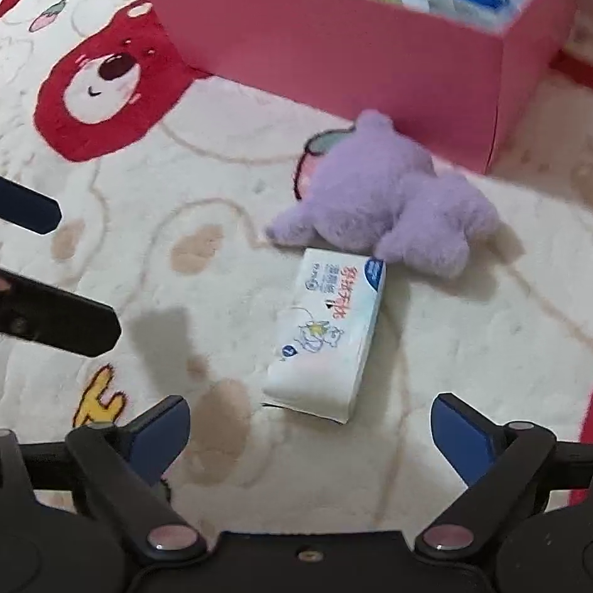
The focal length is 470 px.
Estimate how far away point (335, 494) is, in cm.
19.7
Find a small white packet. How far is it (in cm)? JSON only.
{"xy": [323, 334], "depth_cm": 21.8}
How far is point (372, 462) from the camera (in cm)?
20.1
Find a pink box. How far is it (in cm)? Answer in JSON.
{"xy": [453, 85], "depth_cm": 21.4}
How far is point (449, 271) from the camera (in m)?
0.22
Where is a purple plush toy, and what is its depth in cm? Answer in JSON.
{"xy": [375, 195], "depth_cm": 22.9}
